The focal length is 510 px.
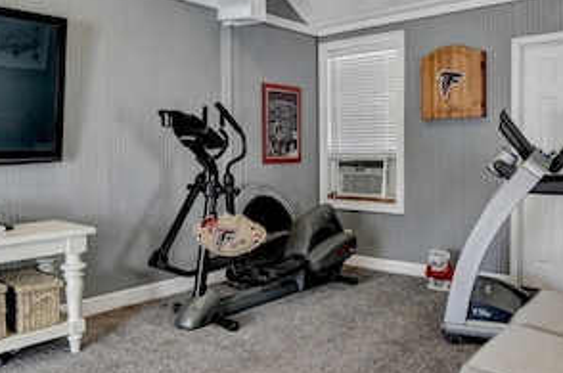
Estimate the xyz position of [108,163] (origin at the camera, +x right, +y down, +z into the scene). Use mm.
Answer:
(-1255, -185, 3682)

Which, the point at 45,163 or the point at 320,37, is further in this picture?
the point at 320,37

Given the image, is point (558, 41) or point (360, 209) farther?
point (360, 209)

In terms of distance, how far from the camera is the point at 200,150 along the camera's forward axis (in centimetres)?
359

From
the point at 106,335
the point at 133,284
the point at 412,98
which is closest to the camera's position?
the point at 106,335

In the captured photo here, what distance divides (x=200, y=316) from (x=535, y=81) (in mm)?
3157

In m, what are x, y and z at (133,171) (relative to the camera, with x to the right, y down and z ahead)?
(-1.12, -0.14, 3.84)

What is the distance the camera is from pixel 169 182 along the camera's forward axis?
4.09 meters

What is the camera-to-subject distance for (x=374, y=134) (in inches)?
197

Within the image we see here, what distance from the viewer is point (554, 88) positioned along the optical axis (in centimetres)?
398

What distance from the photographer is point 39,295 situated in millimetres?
2904

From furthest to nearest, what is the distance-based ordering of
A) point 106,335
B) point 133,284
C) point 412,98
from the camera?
point 412,98 > point 133,284 > point 106,335

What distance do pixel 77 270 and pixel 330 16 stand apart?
333cm

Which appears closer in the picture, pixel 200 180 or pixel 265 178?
pixel 200 180

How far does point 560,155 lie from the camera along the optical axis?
297cm

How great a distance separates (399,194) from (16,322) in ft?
10.9

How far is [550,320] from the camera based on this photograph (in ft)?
7.40

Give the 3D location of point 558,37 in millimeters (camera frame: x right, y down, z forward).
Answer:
(2171, -1186, 3884)

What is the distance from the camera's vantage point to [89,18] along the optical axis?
3.45 m

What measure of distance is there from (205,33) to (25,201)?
1939 mm

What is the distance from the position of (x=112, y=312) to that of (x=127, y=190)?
2.84 ft

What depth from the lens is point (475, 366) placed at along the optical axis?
183 cm

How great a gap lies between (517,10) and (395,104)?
1.32 m
